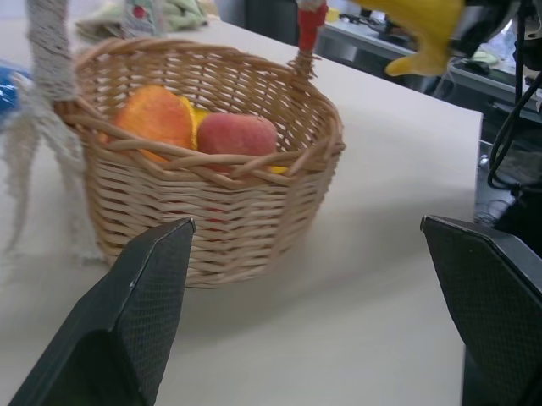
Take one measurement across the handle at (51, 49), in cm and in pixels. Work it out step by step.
Real size ≈ 1.6 cm
Edges: (31, 52), (69, 48)
Apparent size = √((69 - 31)² + (52 - 48)²) = 38 px
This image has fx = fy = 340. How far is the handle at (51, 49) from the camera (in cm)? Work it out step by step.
Depth = focal length · real size / apparent size = 340 · 1.6 / 38 = 14.3 cm
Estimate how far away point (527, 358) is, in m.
0.061
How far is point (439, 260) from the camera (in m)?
0.095
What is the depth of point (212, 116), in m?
0.235
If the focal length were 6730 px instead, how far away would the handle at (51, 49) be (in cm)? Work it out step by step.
Depth = focal length · real size / apparent size = 6730 · 1.6 / 38 = 283.4 cm
